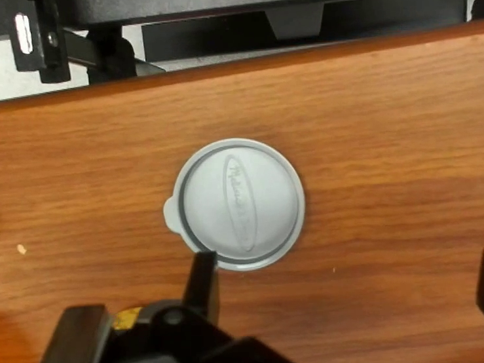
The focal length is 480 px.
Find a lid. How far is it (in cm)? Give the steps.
Pixel: (234, 210)
Edges: (183, 167), (296, 239)
Size in the image = √((296 − 183)² + (239 − 167)²) = 134 px
True size ≈ 6.4 cm
Depth = focal length × true size / size in the image = 480 × 6.4 / 134 = 22.9 cm
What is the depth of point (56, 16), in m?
0.260
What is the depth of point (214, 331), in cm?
10.9
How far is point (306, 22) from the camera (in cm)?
70.1
